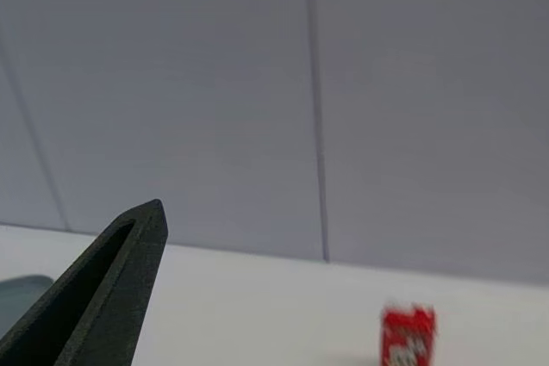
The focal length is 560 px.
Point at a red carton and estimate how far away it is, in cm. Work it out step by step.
Pixel: (408, 331)
Endpoints: (381, 346), (432, 347)
Apparent span = √((432 − 381)² + (347 − 346)²) = 51 px
True span ≈ 5.1 cm
Distance from the camera = focal length × true span / apparent span = 560 × 5.1 / 51 = 56.0 cm
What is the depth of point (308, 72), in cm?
61.6
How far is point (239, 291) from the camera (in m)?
0.744
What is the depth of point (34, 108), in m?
0.737
